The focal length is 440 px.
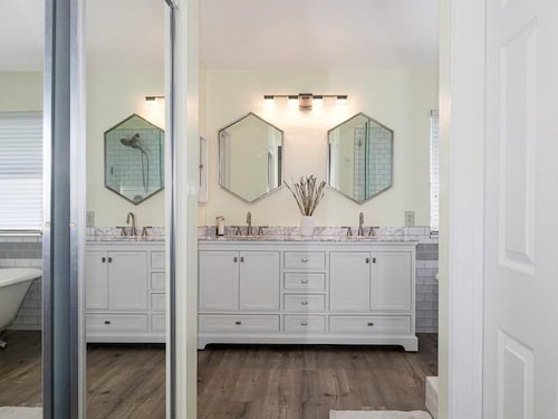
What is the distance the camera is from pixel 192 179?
6.75ft

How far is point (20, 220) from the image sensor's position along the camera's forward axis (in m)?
1.06

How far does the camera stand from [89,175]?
1329 mm

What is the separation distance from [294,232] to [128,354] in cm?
260

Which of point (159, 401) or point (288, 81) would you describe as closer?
point (159, 401)

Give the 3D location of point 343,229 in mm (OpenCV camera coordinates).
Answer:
(599, 187, 4049)

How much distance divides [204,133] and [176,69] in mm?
2164

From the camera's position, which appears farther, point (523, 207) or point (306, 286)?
point (306, 286)

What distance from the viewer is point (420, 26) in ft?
10.2

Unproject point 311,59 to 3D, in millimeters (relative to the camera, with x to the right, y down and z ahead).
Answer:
(287, -1294, 3789)

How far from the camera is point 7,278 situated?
103 centimetres

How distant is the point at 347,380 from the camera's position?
9.63ft

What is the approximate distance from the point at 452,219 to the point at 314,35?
7.69 feet

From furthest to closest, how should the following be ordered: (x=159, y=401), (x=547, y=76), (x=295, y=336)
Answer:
1. (x=295, y=336)
2. (x=159, y=401)
3. (x=547, y=76)

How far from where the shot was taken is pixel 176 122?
1951 mm

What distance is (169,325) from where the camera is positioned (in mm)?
1902

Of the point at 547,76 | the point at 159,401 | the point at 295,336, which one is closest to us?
the point at 547,76

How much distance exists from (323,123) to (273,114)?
0.47 m

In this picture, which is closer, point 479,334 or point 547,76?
point 547,76

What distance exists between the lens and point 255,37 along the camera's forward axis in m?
3.35

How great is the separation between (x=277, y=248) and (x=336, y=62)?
5.62ft

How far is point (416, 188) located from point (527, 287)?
9.79 feet

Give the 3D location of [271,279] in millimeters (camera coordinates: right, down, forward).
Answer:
(-57, 580, 3607)
